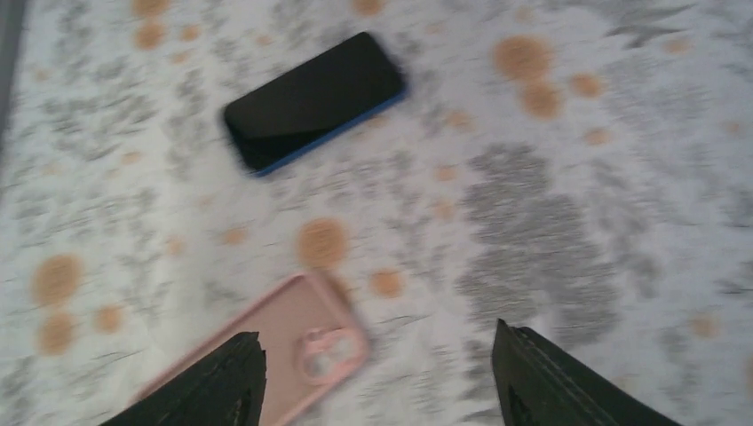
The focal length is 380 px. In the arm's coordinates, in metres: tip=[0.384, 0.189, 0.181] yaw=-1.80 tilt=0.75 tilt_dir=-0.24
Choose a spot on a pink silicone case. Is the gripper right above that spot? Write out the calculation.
Pink silicone case: pixel (302, 311)
Where the gripper would land: (388, 344)
Offset right in the picture ~ -0.060 m
Offset up in the picture ~ 0.022 m
Picture right, in the arm's axes = (cos(yaw), sin(yaw)) = (cos(-1.80), sin(-1.80)) = (-0.227, -0.974)
Picture up, in the arm's axes = (-sin(yaw), cos(yaw)) = (0.974, -0.227)
Move = offset right * picture right + offset up * picture up = -0.060 * (-0.227, -0.974) + 0.022 * (0.974, -0.227) = (0.035, 0.053) m
Goal = tip + move = (0.384, 0.189) + (0.035, 0.053) = (0.419, 0.242) m
Distance to move = sqrt(0.035**2 + 0.053**2) = 0.064 m
Lined up (within 0.02 m)? 0.064 >= 0.02, so no
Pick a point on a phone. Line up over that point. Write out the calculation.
Phone: pixel (344, 86)
Where the gripper would land: (388, 344)
Offset right in the picture ~ -0.034 m
Offset up in the picture ~ 0.197 m
Picture right, in the arm's axes = (cos(yaw), sin(yaw)) = (cos(-1.80), sin(-1.80)) = (-0.227, -0.974)
Picture up, in the arm's axes = (-sin(yaw), cos(yaw)) = (0.974, -0.227)
Move = offset right * picture right + offset up * picture up = -0.034 * (-0.227, -0.974) + 0.197 * (0.974, -0.227) = (0.200, -0.012) m
Goal = tip + move = (0.384, 0.189) + (0.200, -0.012) = (0.584, 0.177) m
Distance to move = sqrt(0.200**2 + (-0.012)**2) = 0.200 m
Lined up already (within 0.02 m)? 0.200 >= 0.02, so no
